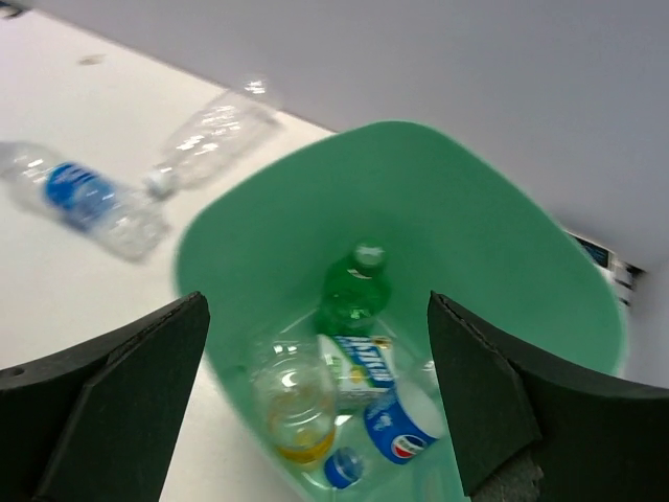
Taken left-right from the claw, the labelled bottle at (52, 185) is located 12.0 in to the left.
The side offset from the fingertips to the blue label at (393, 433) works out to 2.1 in to the right.
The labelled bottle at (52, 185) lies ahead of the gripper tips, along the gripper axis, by 10.2 in.
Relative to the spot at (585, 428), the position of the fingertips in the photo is higher.
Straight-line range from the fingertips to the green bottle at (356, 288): 8.2 in.
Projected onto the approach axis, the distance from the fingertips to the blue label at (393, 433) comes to 0.7 in.
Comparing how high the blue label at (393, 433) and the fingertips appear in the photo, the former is lower.
